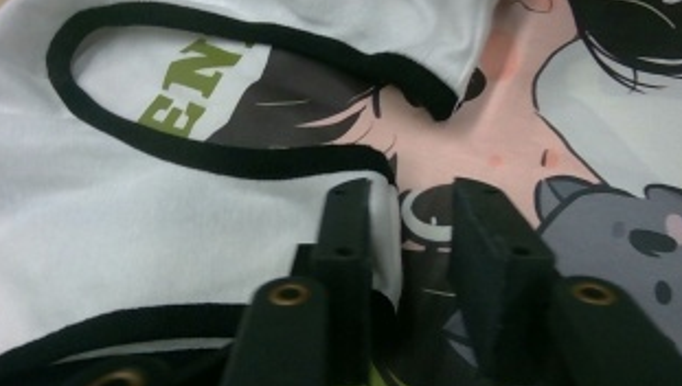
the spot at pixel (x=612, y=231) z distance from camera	11.2 cm.
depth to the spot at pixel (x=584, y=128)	12.6 cm.
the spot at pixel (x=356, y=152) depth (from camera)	14.1 cm.
